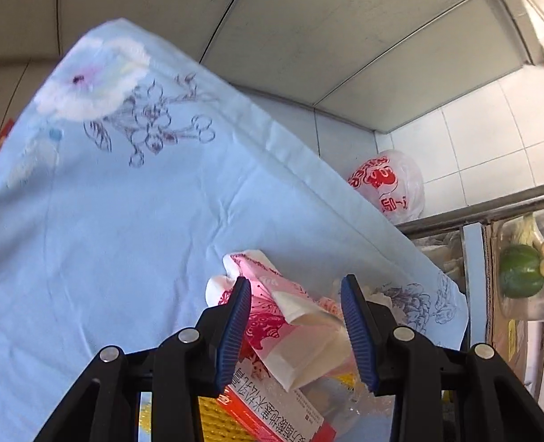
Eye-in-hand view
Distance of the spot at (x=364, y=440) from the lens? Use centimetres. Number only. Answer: 20.5
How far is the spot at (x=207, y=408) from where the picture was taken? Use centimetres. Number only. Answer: 14.2
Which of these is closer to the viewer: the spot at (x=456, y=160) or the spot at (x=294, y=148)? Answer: spot at (x=294, y=148)
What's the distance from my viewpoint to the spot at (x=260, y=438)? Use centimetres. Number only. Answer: 14.3
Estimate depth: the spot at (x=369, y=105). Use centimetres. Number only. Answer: 84.3
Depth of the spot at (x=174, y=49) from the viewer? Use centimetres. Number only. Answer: 17.6
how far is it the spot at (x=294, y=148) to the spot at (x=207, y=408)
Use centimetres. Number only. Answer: 19.7
